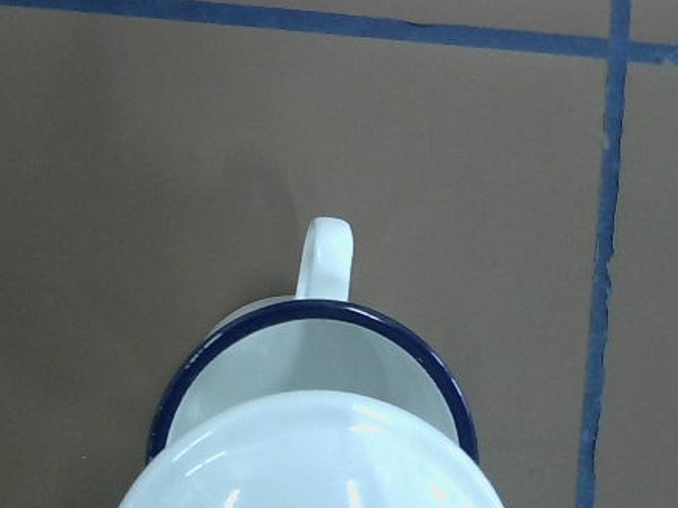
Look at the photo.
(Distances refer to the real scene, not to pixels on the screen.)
how far away is the spot at (171,204) from the spot at (652,41)
No need to be exact.
Between the spot at (652,41) and the spot at (171,204), the distance is 24 cm.
Say whether the spot at (171,204) is located less than 79 cm from the camera that shot this.
yes
Taking depth into account, what's the distance between the spot at (308,180) and the spot at (437,313)? No need to be exact.
The distance separating the spot at (308,180) and the spot at (437,313) is roughly 9 cm.
Report the depth value at the spot at (437,313). No need to be exact.
From where the picture was taken, the spot at (437,313) is about 35 cm away.
What distance is there between the spot at (582,361) and the spot at (173,55)? No need to be exact.
The distance of the spot at (582,361) from the spot at (173,55) is about 24 cm.
